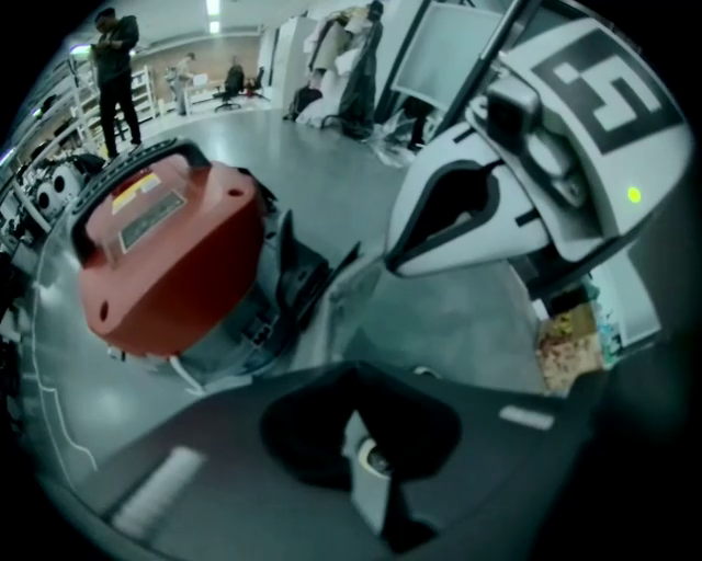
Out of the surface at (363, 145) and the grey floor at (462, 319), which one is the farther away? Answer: The surface at (363, 145) is more distant.
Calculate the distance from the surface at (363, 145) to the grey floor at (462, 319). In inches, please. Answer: Estimated: 59.1 inches.
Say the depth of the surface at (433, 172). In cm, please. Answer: Depth: 8.6 centimetres.
